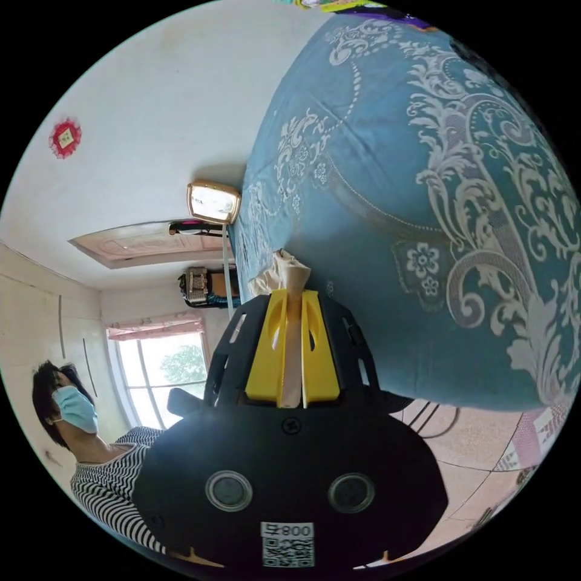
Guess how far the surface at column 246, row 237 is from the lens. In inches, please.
48.5 in

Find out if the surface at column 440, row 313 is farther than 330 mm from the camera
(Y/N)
N

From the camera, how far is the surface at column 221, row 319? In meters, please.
4.088 m

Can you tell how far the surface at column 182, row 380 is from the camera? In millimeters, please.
3660 mm

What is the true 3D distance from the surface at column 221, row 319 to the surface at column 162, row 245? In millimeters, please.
2405 mm

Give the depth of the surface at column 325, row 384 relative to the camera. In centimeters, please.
6.3 cm

